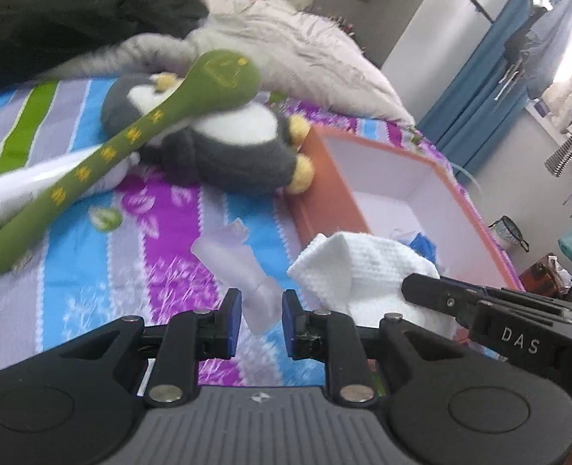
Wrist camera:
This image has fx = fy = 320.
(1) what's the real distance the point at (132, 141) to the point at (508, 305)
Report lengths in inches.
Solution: 15.2
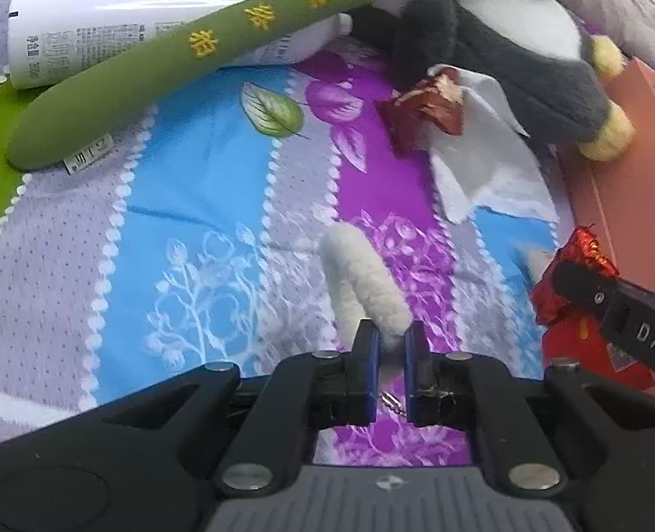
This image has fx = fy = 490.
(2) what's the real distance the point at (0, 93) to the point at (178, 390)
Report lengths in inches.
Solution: 10.1
